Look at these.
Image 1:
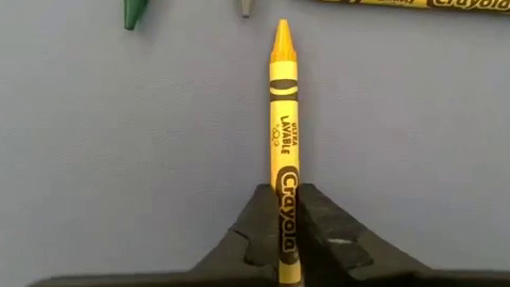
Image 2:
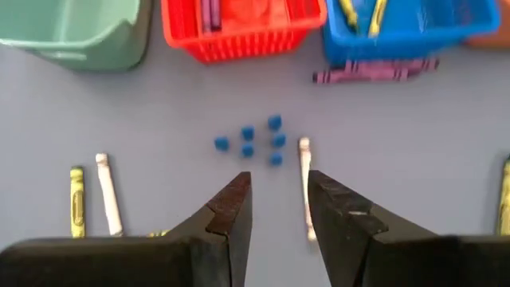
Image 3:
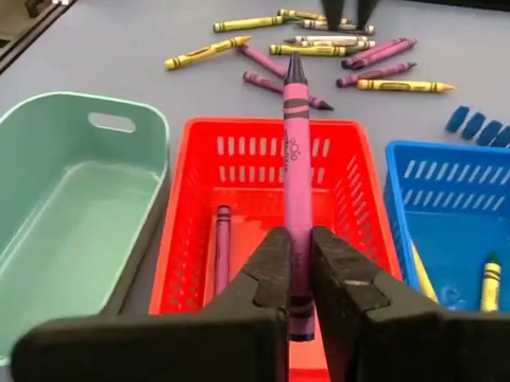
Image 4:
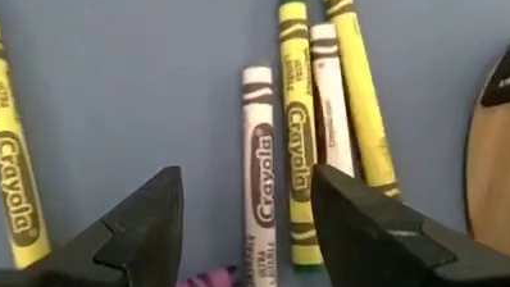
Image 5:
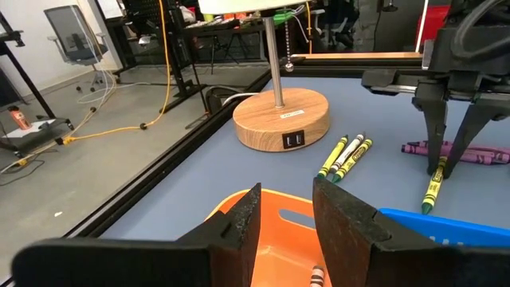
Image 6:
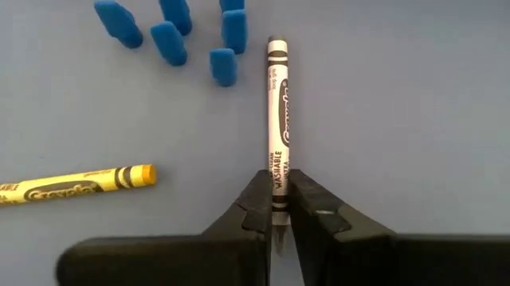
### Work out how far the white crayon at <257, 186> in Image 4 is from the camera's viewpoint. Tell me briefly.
Maybe 11.9 centimeters.

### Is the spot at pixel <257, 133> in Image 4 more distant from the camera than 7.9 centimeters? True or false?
True

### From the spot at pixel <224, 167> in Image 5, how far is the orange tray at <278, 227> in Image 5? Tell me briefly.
They're about 14.1 centimeters apart.

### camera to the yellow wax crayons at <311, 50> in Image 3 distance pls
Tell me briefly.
Close to 35.4 centimeters.

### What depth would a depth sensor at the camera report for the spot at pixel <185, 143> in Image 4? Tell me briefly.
The spot at pixel <185, 143> in Image 4 sits about 11.9 centimeters away.

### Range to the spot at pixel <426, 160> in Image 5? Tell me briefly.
The spot at pixel <426, 160> in Image 5 sits about 27.9 centimeters away.

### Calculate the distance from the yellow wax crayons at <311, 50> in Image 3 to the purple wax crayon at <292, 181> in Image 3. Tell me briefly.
Roughly 29.3 centimeters in a straight line.

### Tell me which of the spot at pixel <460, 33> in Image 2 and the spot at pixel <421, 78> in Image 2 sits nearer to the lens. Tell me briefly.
Closer: the spot at pixel <460, 33> in Image 2

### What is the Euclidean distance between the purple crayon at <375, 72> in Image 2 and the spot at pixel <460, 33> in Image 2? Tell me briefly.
Somewhere around 6.1 centimeters.

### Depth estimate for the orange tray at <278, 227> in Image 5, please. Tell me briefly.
About 20.3 centimeters.

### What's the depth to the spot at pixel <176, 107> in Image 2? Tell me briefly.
It's roughly 22.6 centimeters from the lens.

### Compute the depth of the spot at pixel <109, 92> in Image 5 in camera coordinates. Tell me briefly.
Maybe 361.1 centimeters.

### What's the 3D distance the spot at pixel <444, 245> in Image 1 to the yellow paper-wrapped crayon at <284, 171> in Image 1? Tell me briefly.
Approximately 5.5 centimeters.

